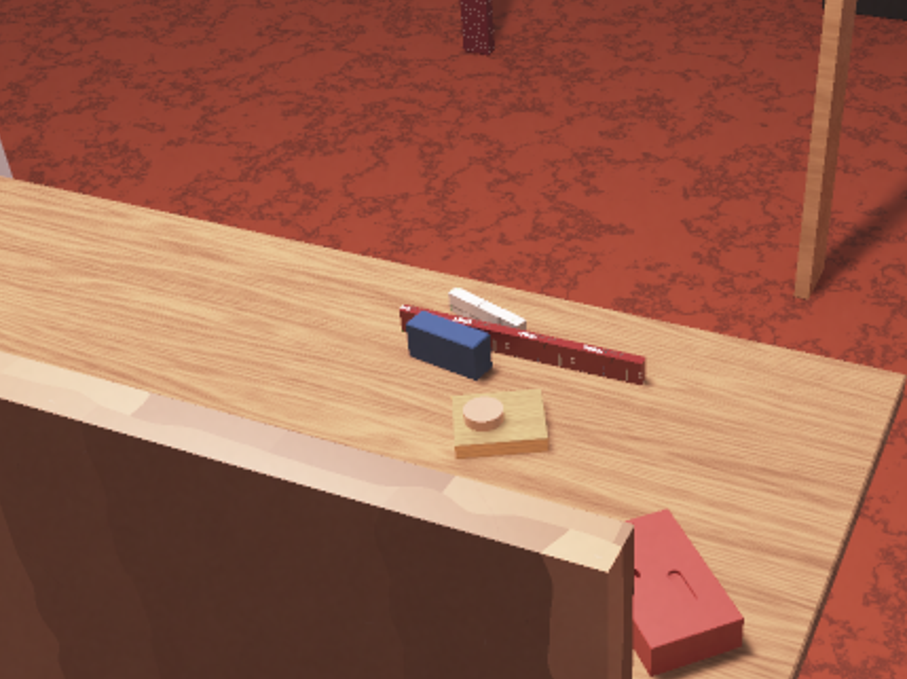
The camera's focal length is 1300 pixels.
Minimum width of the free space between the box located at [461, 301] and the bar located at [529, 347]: 0.8 cm
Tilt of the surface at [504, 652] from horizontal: 90 degrees
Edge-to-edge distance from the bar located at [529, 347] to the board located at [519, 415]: 5.2 cm
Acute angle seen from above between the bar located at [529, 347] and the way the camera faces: 61 degrees
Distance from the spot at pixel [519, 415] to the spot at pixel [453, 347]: 10.0 cm
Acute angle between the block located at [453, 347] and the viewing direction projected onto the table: 51 degrees
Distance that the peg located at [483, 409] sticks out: 1.1 cm
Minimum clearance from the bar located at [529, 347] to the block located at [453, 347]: 0.9 cm
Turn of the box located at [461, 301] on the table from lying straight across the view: 45 degrees
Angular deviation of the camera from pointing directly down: 55 degrees
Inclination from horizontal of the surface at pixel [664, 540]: 0 degrees
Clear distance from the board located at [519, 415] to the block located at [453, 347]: 3.6 cm
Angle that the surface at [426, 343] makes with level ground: 89 degrees
